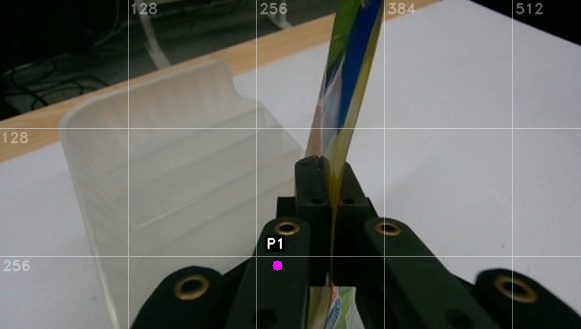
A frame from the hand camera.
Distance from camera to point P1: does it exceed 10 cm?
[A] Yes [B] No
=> B
